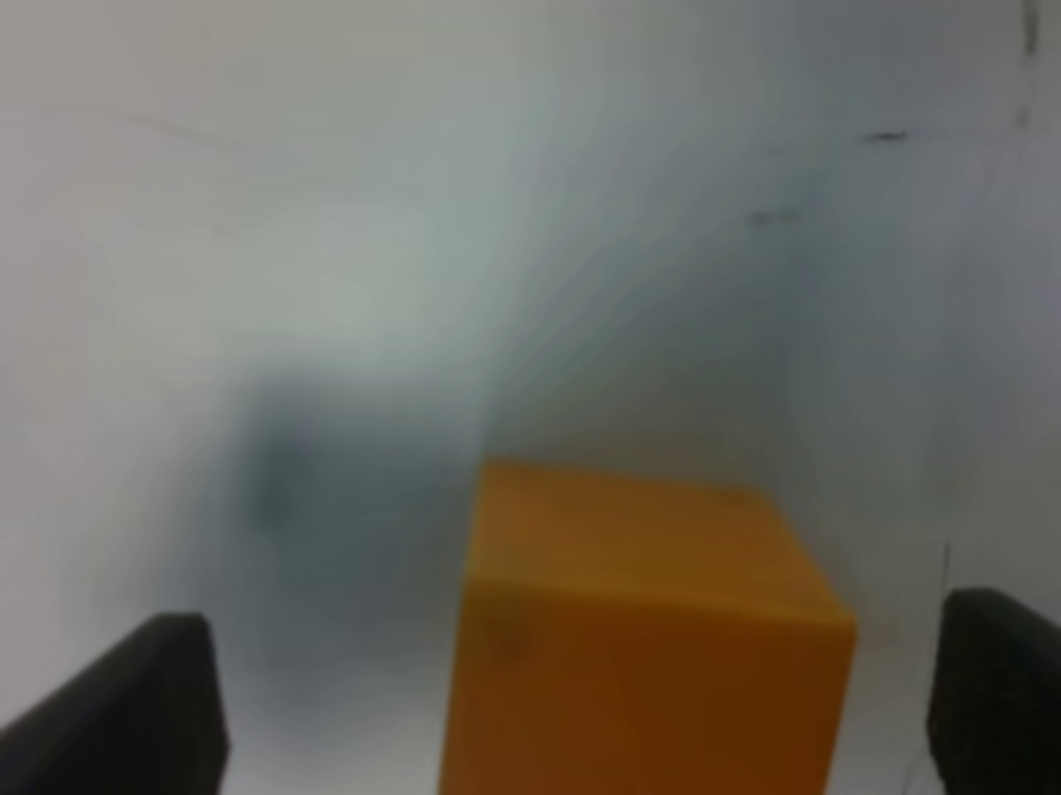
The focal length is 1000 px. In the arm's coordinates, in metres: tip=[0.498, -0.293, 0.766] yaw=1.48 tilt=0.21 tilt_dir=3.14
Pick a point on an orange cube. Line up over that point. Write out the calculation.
Orange cube: pixel (639, 646)
Where the gripper would land: (565, 660)
Offset right in the image ≈ 0.006 m
Offset up in the image ≈ 0.013 m
Image right, in the arm's axes = (cos(yaw), sin(yaw)) = (cos(1.48), sin(1.48)) = (0.091, 0.996)
Image up, in the arm's axes = (-sin(yaw), cos(yaw)) = (-0.996, 0.091)
Move = offset right × image right + offset up × image up = 0.006 × (0.091, 0.996) + 0.013 × (-0.996, 0.091) = (-0.012, 0.007) m
Goal = tip + move = (0.498, -0.293) + (-0.012, 0.007) = (0.486, -0.286) m
Length of the move = √((-0.012)² + 0.007²) = 0.014 m
Lined up to begin with (within 0.02 m)? 0.014 < 0.02, so yes
